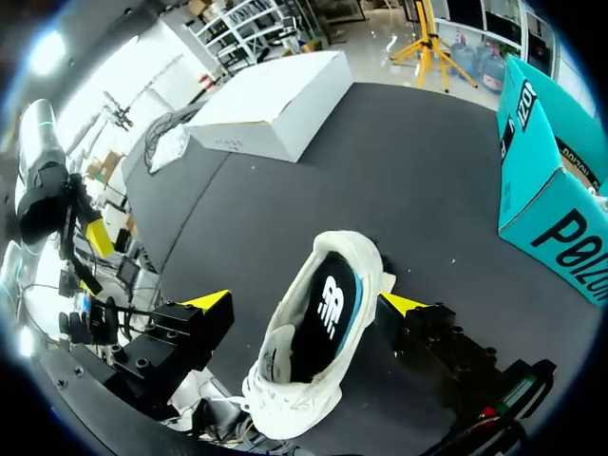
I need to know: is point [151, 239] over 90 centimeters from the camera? Nope
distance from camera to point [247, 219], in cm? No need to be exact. Close to 35 centimeters.
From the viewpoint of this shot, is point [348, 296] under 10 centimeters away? Nope
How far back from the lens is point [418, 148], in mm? Roughly 273 millimeters.
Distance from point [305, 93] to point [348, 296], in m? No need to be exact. About 0.33 meters.
